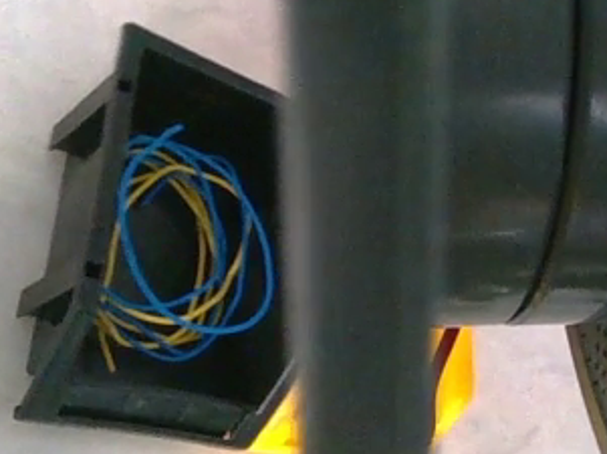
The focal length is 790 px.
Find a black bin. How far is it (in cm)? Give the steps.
Location: (218, 396)
Edge pixels: (143, 430), (191, 54)
Size in pixels = √((191 - 143)² + (430 - 54)²) = 379 px
Physical size ≈ 18.3 cm
Depth = focal length × physical size / size in pixels = 790 × 18.3 / 379 = 38.1 cm
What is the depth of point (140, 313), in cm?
38.1
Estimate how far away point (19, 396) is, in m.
0.369
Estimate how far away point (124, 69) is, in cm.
36.0
